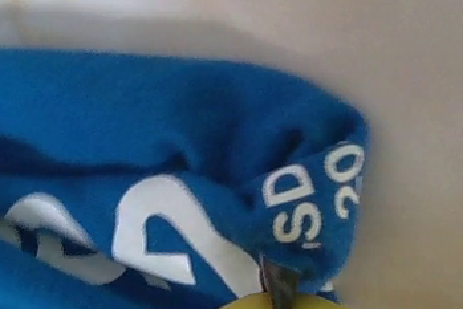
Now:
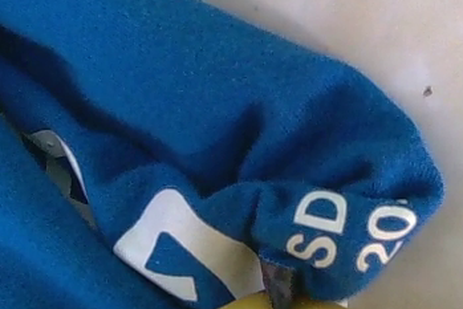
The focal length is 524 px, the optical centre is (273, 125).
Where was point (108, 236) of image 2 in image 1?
moved
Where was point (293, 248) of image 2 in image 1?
moved
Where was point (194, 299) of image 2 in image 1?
moved
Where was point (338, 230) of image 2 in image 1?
moved
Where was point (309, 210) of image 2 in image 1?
moved
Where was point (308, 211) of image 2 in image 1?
moved
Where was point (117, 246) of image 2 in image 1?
moved
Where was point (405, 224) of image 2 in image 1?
moved
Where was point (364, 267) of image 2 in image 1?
moved
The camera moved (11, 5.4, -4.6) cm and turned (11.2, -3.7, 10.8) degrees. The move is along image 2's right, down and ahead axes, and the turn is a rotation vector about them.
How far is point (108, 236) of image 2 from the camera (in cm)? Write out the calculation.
Same point in image 1: it moved, so can't triangulate
Depth ~ 9.2 cm
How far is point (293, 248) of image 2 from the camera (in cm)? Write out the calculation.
Same point in image 1: it moved, so can't triangulate
Depth ~ 8.0 cm
